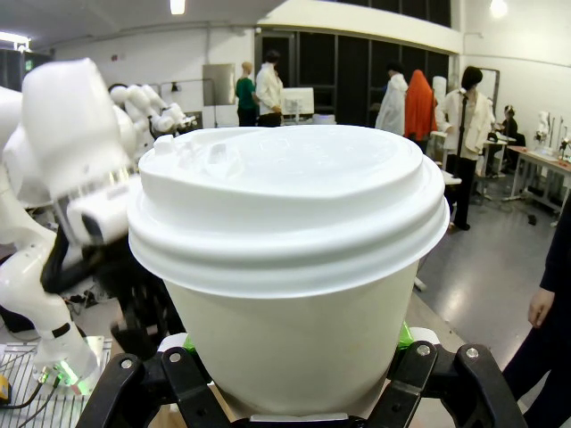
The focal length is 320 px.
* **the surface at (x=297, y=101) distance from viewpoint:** 4.8 m
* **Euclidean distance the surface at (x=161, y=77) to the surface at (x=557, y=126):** 7.2 m
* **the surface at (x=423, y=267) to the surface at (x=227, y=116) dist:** 4.6 m
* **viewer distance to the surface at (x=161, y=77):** 5.3 m
